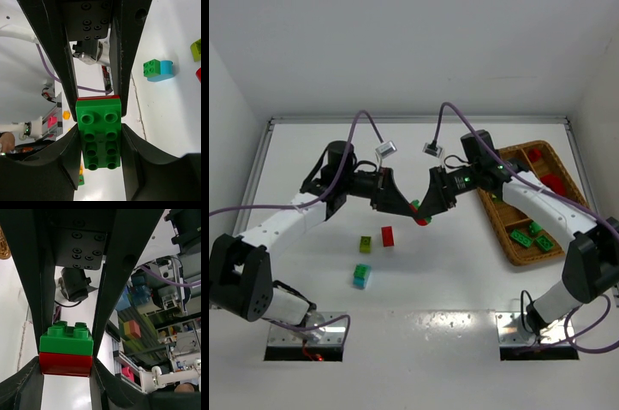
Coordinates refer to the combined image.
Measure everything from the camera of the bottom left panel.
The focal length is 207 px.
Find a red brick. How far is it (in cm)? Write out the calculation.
Pixel: (65, 367)
Endpoints: (39, 363), (91, 366)
Apparent size = √((91 - 39)² + (366 - 363)²) = 52 px
Real size ≈ 3.2 cm
Depth = focal length × real size / apparent size = 207 × 3.2 / 52 = 12.7 cm
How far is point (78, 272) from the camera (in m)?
0.47
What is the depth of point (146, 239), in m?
0.10
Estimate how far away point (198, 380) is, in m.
0.98
